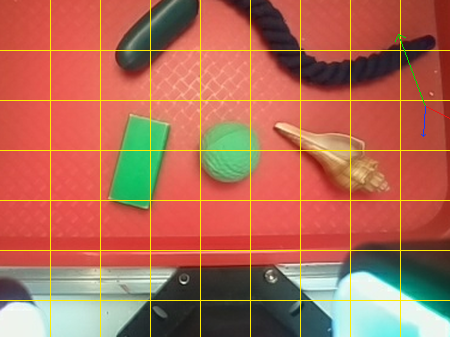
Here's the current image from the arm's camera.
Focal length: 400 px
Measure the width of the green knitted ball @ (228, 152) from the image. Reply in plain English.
From the image, the width of the green knitted ball @ (228, 152) is estimated at 1.5 in.

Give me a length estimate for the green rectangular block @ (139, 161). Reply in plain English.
The maximum extent of the green rectangular block @ (139, 161) is roughly 2.4 in.

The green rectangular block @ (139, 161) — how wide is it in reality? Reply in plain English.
The span of the green rectangular block @ (139, 161) from edge to edge is 1.2 in.

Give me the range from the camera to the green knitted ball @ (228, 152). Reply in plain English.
The camera is separated from the green knitted ball @ (228, 152) by 10.0 in.

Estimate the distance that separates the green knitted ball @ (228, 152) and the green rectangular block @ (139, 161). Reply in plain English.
As the crow flies, the green knitted ball @ (228, 152) to the green rectangular block @ (139, 161) is 2.5 in.

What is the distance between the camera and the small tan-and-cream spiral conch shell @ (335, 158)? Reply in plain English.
The scene depth at the small tan-and-cream spiral conch shell @ (335, 158) is 10.7 in.

